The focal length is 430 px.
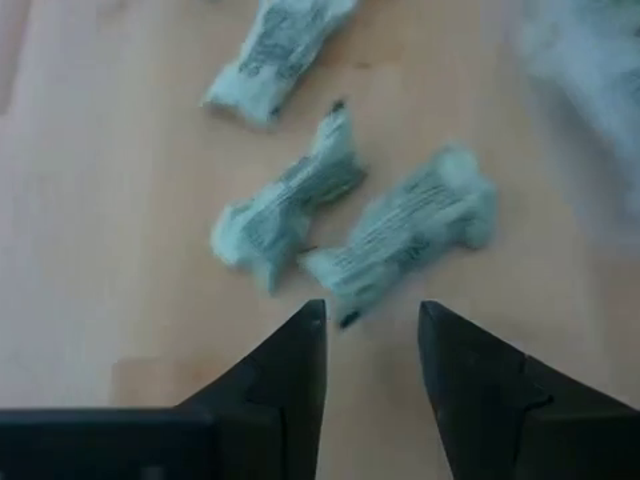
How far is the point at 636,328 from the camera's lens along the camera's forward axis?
11.3 cm

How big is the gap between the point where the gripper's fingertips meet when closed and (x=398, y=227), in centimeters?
2.6

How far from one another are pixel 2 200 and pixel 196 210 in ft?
0.203

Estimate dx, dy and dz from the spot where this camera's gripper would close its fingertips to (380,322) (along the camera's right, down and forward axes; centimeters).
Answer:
(0.3, 0.2, 0.9)

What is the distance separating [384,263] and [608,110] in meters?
0.077

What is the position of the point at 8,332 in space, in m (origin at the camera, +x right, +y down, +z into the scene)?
(-0.088, 0.026, 0.124)

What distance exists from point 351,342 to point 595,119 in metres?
0.096

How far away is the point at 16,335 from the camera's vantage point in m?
0.123

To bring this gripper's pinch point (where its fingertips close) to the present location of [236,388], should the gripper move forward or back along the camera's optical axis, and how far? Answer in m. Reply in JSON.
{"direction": "back", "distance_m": 0.046}

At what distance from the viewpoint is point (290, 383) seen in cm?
6.5

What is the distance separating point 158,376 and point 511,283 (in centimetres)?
10.1

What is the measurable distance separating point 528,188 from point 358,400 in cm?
7.9

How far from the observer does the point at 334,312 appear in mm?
119

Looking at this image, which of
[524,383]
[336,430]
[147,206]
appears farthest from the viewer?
[147,206]

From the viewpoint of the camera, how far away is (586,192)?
12.5 cm

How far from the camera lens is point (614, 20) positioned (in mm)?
126

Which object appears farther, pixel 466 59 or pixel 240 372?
pixel 466 59

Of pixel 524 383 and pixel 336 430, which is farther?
pixel 336 430

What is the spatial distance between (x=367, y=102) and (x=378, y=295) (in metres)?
0.063

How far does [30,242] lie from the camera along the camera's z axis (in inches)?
5.17

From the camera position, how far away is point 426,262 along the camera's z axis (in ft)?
0.392

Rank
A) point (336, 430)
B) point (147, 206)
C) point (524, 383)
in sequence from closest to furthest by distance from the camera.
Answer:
point (524, 383)
point (336, 430)
point (147, 206)

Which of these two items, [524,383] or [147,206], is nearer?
[524,383]

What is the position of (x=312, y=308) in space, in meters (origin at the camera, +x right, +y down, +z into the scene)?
(-0.002, 0.016, 0.101)

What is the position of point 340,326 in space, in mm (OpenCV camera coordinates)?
(6, 23, 117)

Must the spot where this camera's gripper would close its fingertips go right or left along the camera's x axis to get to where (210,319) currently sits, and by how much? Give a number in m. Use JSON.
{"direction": "left", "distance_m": 0.044}

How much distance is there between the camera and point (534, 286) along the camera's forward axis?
11.8cm
